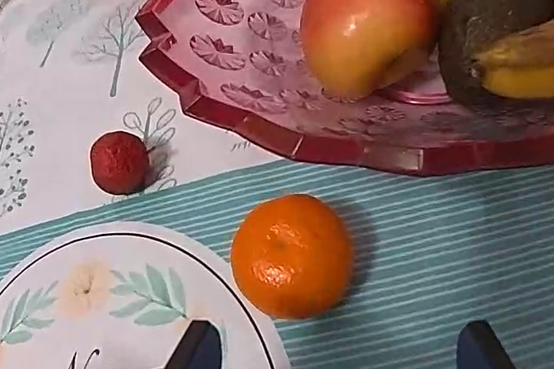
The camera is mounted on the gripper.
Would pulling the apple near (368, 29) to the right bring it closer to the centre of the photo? no
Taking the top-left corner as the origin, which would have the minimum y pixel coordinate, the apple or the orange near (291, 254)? the apple
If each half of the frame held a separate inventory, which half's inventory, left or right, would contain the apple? right
